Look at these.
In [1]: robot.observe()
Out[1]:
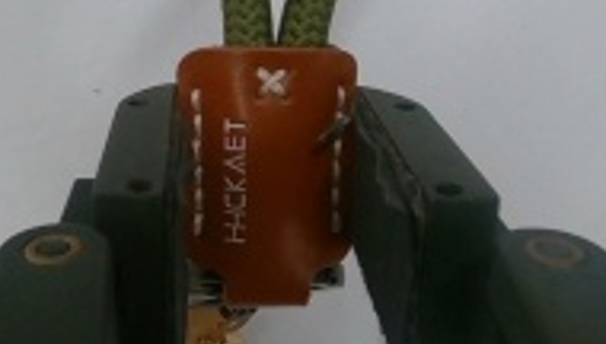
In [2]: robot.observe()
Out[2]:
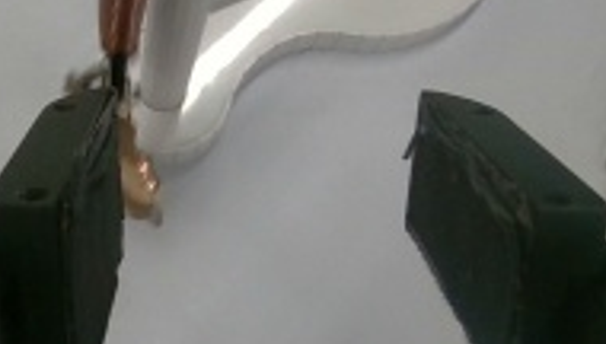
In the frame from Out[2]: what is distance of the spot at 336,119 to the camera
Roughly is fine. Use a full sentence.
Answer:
Relative to the camera, the spot at 336,119 sits at a depth of 31 centimetres.
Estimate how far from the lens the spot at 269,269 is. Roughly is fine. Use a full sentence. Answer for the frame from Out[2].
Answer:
The spot at 269,269 appears at a camera distance of 29 centimetres.
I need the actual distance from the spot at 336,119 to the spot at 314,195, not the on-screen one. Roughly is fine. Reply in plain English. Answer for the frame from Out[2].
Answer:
Straight-line distance, the spot at 336,119 to the spot at 314,195: 4 centimetres.
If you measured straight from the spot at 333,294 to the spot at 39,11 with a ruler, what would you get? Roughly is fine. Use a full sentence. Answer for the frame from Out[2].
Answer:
The segment joining the spot at 333,294 and the spot at 39,11 has a length of 17 centimetres.
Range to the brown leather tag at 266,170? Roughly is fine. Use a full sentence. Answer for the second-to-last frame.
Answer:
The brown leather tag at 266,170 has a depth from the camera of 9 centimetres.
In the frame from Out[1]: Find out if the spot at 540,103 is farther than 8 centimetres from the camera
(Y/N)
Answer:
Y
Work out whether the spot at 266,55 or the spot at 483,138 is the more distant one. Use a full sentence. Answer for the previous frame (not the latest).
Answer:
Between the spot at 266,55 and the spot at 483,138, the more distant from the lens is the spot at 483,138.
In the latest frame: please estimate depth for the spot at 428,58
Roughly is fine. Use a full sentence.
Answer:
From where the picture was taken, the spot at 428,58 is about 33 centimetres away.
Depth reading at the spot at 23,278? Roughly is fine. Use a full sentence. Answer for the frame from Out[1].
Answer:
The spot at 23,278 has a depth from the camera of 7 centimetres.
